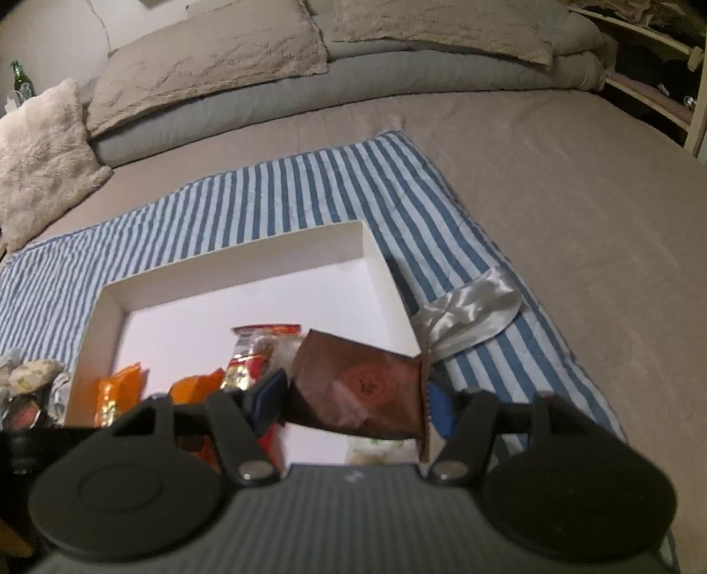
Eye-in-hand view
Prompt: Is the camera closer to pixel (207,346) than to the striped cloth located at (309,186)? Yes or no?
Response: Yes

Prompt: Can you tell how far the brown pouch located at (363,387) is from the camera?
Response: 12.1 centimeters

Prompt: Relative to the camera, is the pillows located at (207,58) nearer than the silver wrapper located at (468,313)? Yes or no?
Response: No

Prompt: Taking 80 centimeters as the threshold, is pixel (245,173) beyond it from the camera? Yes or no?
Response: No

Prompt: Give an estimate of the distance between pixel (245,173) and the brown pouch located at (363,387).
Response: 49.3 centimeters

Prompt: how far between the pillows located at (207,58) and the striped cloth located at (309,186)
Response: 56.9 centimeters

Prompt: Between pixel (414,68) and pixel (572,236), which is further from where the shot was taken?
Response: Pixel (414,68)

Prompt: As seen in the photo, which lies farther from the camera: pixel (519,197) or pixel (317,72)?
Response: Pixel (317,72)

